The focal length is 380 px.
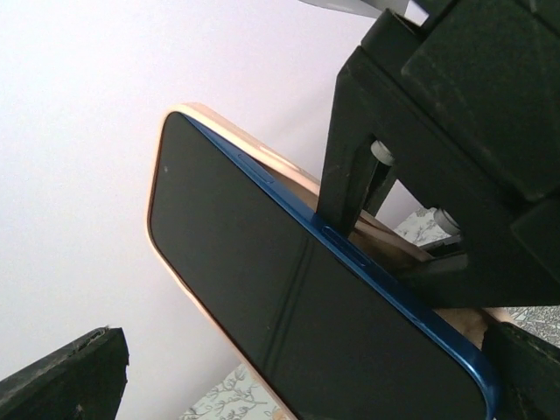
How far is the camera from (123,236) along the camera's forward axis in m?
0.37

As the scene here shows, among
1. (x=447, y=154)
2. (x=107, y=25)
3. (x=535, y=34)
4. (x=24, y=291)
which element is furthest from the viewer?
(x=24, y=291)

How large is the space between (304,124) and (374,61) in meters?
0.35

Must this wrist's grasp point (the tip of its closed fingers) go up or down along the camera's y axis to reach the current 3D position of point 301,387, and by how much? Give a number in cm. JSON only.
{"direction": "down", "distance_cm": 2.5}

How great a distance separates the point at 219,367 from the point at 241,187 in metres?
0.40

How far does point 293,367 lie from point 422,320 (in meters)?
0.06

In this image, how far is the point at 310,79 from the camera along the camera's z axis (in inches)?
15.96

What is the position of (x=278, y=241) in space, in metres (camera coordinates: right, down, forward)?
(0.000, 0.010, 0.118)

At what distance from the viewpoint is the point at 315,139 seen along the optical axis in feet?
1.41

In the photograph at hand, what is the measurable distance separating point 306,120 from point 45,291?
1.015ft

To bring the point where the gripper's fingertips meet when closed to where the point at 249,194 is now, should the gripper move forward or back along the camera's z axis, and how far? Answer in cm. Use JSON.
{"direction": "forward", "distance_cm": 2.8}

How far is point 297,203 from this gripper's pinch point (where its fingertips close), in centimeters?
4.2

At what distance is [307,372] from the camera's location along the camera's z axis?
12.3 cm

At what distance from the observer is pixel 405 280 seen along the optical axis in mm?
96

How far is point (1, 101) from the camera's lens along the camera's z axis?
30.5 cm

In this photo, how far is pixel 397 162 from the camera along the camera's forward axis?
81mm

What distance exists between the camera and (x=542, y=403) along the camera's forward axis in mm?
70

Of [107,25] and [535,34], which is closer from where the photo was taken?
[535,34]

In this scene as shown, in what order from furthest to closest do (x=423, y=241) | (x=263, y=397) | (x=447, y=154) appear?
(x=423, y=241)
(x=263, y=397)
(x=447, y=154)

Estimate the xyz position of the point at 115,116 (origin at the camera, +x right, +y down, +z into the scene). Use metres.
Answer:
(-0.146, -0.083, 0.341)

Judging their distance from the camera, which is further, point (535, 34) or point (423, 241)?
point (423, 241)

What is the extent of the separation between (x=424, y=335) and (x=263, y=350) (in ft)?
0.23

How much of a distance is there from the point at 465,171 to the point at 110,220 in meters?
0.35

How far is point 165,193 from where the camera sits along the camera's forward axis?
0.16m

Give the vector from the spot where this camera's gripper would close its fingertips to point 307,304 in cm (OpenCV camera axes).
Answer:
(0.3, -0.6, 2.0)

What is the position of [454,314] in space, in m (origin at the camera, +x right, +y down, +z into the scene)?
(0.043, 0.026, 0.092)
